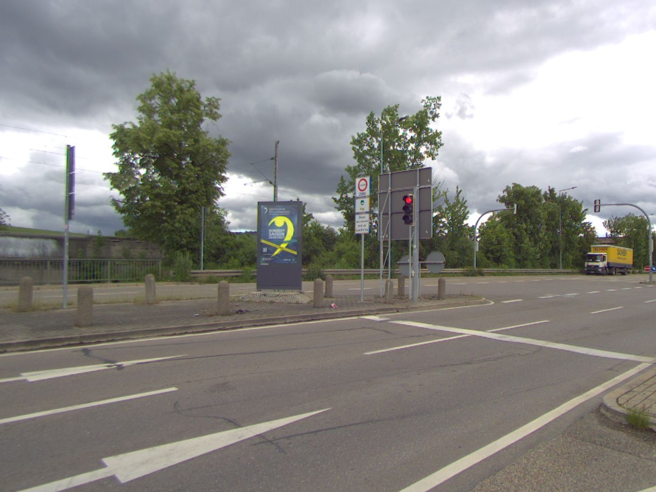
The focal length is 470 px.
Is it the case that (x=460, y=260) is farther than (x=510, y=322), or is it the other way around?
(x=460, y=260)

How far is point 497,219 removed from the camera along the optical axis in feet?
163

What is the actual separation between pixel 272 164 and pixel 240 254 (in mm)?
10803

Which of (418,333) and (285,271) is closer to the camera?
(418,333)

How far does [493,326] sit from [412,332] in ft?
6.68

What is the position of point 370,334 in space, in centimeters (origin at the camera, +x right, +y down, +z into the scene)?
(80, 158, 860)

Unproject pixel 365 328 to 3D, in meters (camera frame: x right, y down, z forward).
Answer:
(0.78, 1.61, 9.40)

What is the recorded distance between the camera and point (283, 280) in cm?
1436

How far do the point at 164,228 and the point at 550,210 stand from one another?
162 feet

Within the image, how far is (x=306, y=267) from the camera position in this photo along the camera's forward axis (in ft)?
93.6

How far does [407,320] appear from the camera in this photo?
10.4 metres

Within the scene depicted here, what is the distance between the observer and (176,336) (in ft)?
27.1

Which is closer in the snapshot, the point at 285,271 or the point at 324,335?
the point at 324,335

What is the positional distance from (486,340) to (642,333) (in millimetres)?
3684

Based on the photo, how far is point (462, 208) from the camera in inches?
1799

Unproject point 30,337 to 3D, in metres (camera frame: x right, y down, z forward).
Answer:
(-4.52, 1.36, 7.52)

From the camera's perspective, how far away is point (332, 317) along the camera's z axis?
10.8 m

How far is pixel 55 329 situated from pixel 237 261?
749 inches

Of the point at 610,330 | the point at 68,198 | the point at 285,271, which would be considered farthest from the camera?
the point at 285,271

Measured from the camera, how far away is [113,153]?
2418 centimetres

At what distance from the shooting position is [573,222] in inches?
2544

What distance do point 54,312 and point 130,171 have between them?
14.8 meters

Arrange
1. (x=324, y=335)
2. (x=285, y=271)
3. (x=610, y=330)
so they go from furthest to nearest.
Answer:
(x=285, y=271) → (x=610, y=330) → (x=324, y=335)
